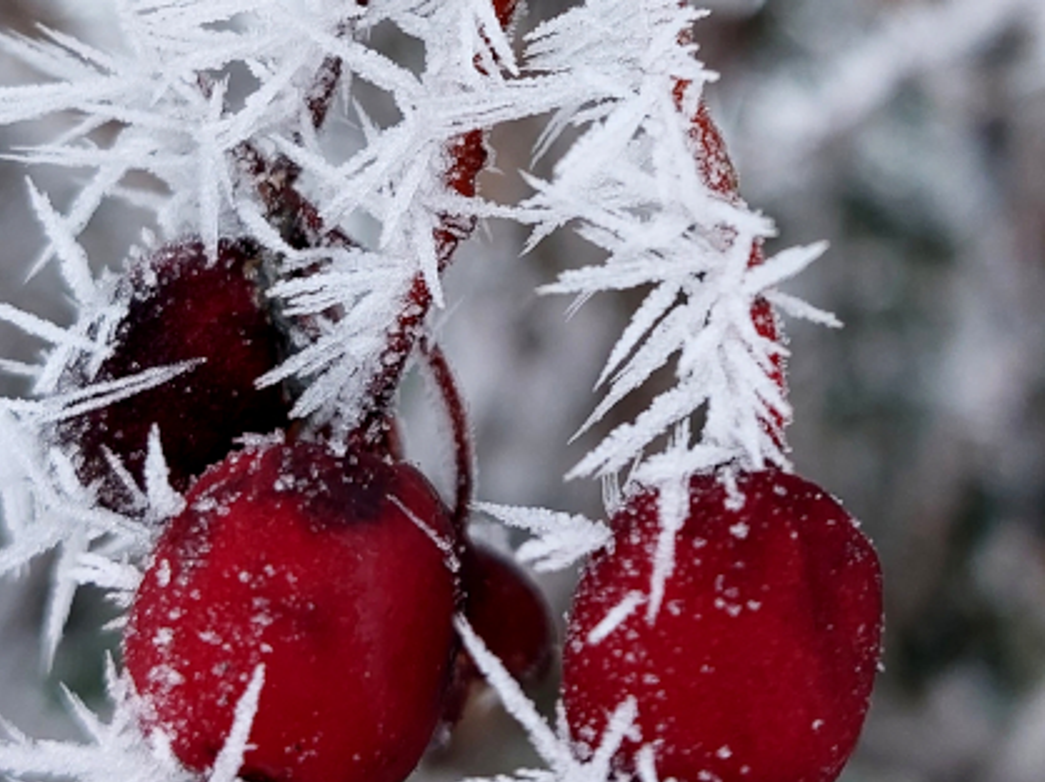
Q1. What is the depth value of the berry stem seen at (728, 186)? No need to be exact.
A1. ~0.06 m.

